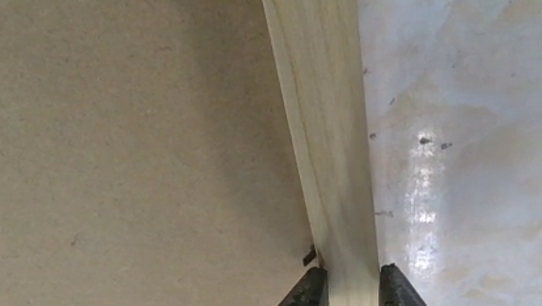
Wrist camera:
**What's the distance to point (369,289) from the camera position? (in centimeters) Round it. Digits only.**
16

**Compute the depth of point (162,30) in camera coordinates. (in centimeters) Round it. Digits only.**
11

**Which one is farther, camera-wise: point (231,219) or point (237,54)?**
point (231,219)

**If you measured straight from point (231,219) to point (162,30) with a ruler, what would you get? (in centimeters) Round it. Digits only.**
5

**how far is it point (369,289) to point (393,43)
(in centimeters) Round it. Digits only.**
8

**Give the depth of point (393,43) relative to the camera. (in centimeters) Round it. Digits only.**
12

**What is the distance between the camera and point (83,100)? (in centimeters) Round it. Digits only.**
13

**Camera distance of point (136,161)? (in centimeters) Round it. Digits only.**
14

